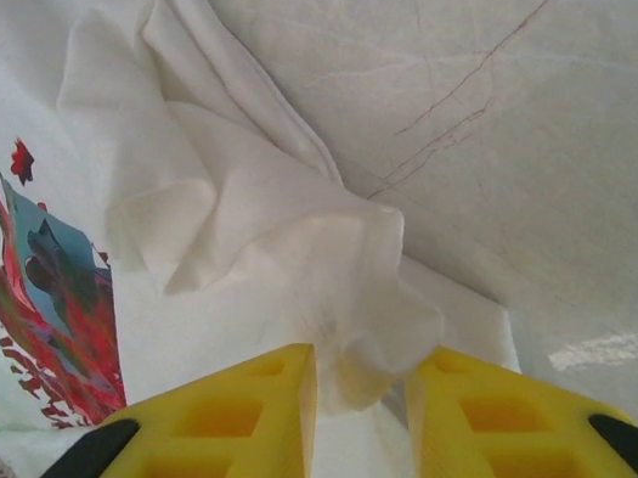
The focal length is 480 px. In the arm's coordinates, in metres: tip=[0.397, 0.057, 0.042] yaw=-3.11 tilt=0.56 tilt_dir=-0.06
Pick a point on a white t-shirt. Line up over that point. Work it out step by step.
White t-shirt: pixel (357, 296)
Spot straight below the gripper: (359, 367)
Offset right in the picture ~ -0.003 m
Offset up in the picture ~ 0.013 m
Picture right, in the arm's axes = (cos(yaw), sin(yaw)) = (cos(-3.11), sin(-3.11)) = (-1.000, -0.032)
Picture up, in the arm's axes = (-sin(yaw), cos(yaw)) = (0.032, -1.000)
Move = offset right * picture right + offset up * picture up = -0.003 * (-1.000, -0.032) + 0.013 * (0.032, -1.000) = (0.003, -0.013) m
Goal = tip + move = (0.397, 0.057) + (0.003, -0.013) = (0.400, 0.044) m
Distance to move = sqrt(0.003**2 + (-0.013)**2) = 0.013 m
Lined up to begin with (within 0.02 m)? 0.013 < 0.02, so yes
